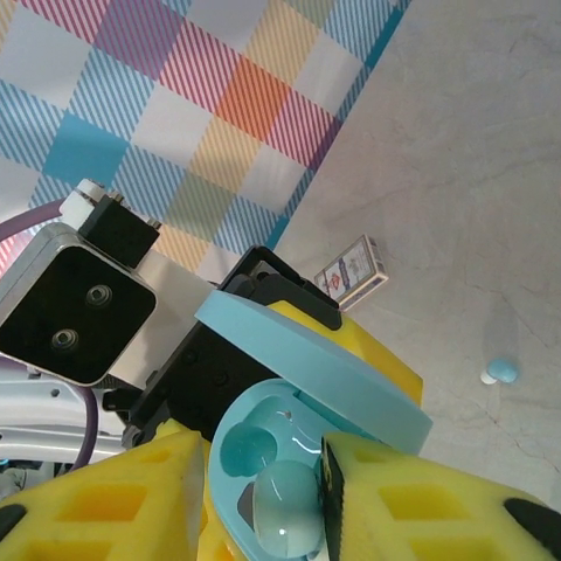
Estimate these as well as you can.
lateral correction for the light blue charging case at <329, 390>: right by 0.011 metres
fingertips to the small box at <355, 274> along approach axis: 0.387 metres
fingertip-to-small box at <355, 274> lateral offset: right by 0.106 metres
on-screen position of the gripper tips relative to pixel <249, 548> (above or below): above
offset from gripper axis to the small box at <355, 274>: right by 0.106 metres, then down by 0.141 metres
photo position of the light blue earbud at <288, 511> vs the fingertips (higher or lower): lower
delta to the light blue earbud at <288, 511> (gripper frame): right by 0.005 metres, then down by 0.001 metres, then back by 0.012 metres
